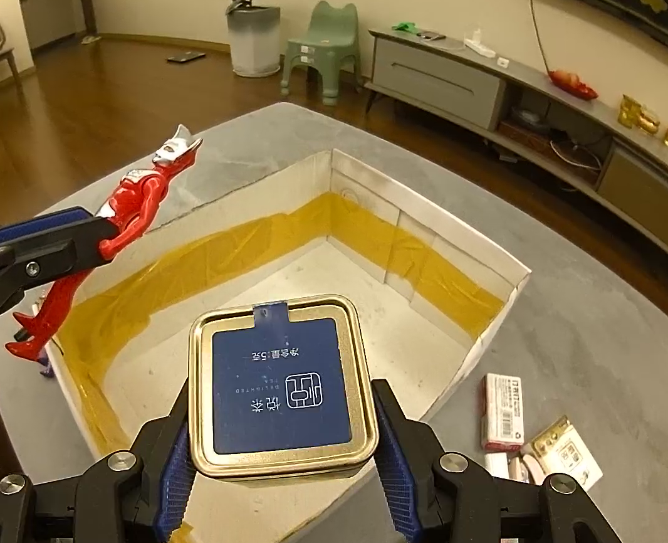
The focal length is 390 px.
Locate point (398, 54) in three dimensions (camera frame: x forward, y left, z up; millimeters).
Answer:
(1491, -309, 945)

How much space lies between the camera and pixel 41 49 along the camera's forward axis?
3.312 meters

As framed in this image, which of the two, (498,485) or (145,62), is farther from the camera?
(145,62)

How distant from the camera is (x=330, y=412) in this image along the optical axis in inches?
3.54

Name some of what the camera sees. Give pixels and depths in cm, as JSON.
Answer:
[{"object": "gold tea tin", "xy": [284, 390], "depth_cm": 9.3}]

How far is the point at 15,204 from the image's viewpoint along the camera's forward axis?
1244 millimetres

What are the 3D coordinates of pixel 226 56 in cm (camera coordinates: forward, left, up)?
(254.9, 76.8, 165.2)

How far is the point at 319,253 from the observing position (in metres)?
0.438

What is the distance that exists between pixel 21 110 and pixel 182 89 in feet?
4.791

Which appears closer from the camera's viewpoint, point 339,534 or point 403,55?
point 339,534

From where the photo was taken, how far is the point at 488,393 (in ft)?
1.043

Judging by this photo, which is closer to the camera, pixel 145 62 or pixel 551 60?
pixel 551 60

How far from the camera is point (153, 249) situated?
0.281m

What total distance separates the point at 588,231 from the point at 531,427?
135.7 centimetres

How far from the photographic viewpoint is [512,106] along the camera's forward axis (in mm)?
1445

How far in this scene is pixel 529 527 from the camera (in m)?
0.063

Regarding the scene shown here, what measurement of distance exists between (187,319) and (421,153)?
1.445m

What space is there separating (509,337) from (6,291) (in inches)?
16.44
